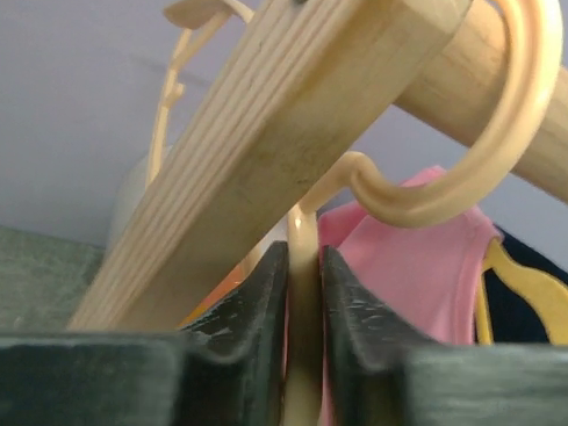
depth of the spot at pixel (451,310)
0.301 metres from the camera.
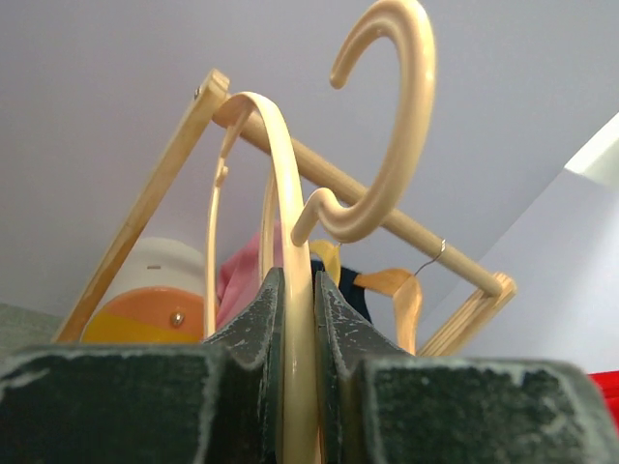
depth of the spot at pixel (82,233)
0.685 metres from the camera.
